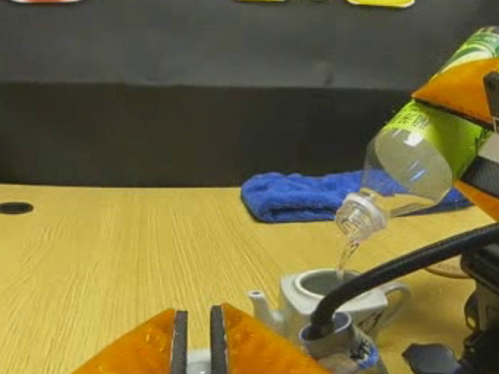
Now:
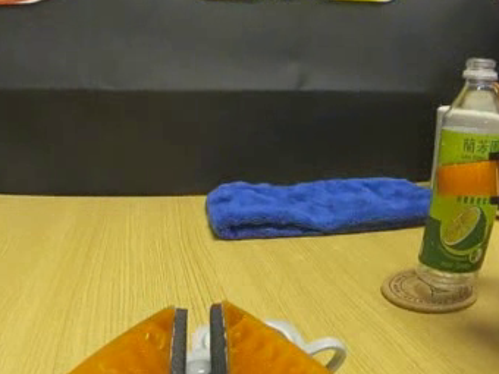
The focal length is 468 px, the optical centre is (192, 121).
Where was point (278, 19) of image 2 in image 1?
[306, 22]
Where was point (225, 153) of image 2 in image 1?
[256, 146]
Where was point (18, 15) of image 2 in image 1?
[60, 13]
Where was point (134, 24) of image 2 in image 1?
[173, 23]
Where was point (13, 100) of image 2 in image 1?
[56, 94]
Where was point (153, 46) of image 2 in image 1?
[191, 44]
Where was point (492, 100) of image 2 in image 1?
moved
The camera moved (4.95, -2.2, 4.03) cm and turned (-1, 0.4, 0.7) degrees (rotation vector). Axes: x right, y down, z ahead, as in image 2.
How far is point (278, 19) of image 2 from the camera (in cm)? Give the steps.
Match in image 1: (306, 22)
Lens distortion: too large to triangulate
Estimated depth ≈ 68.5 cm
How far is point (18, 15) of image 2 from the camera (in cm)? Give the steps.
Match in image 1: (60, 13)
Lens distortion: too large to triangulate
Estimated depth ≈ 66.8 cm
